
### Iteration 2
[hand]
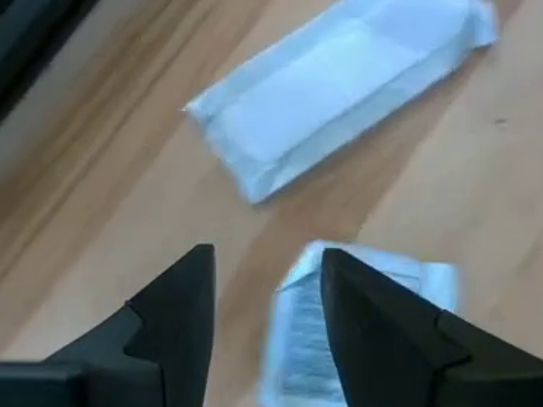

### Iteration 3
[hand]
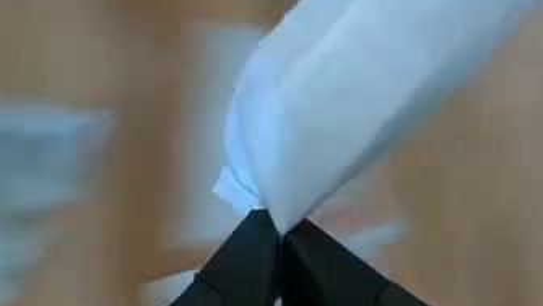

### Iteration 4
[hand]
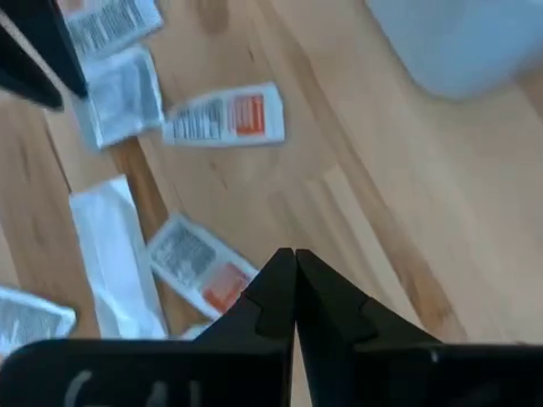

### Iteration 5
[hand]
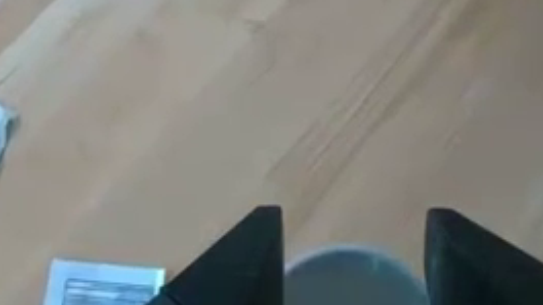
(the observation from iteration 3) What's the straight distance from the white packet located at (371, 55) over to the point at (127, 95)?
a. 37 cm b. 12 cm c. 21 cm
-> b. 12 cm
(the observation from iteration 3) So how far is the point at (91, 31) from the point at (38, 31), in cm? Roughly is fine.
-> 2 cm
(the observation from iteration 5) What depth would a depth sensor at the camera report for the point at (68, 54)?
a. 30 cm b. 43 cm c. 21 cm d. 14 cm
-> a. 30 cm
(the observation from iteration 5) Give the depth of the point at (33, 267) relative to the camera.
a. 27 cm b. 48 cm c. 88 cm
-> a. 27 cm
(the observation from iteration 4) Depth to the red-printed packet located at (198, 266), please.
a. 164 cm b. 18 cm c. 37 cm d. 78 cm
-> b. 18 cm
